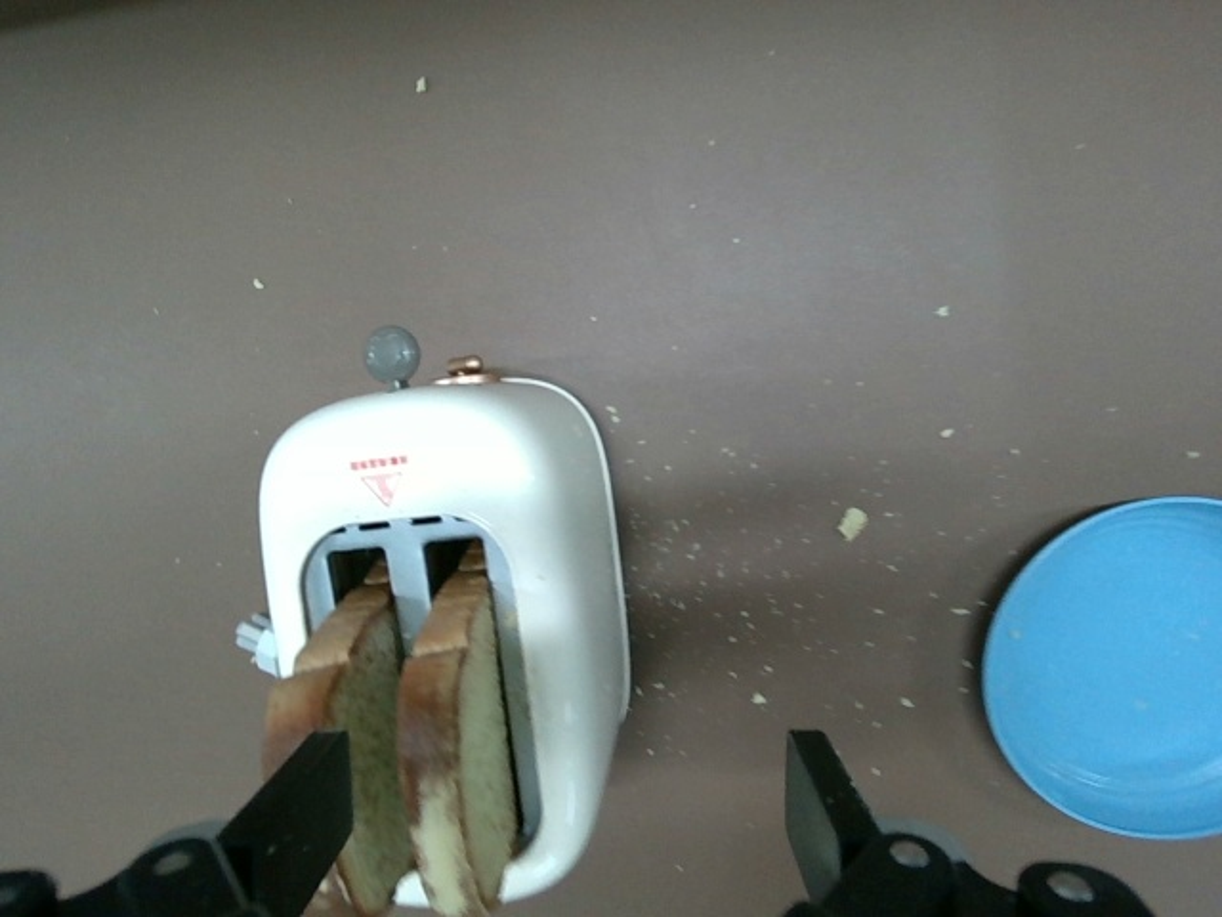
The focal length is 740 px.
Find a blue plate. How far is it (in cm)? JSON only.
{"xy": [1104, 635], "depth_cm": 42.7}
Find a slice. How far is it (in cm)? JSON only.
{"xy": [455, 765], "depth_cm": 22.9}
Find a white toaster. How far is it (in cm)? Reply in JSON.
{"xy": [405, 472], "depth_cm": 29.1}
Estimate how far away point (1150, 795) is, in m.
0.43
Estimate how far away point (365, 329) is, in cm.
45.1
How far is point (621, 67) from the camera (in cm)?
42.2
